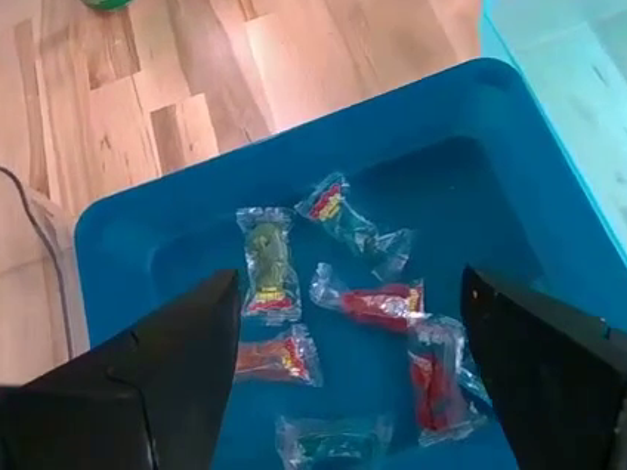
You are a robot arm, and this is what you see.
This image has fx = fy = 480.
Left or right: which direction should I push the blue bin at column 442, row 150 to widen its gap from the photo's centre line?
Right
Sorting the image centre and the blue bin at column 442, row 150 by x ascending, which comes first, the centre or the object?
The centre
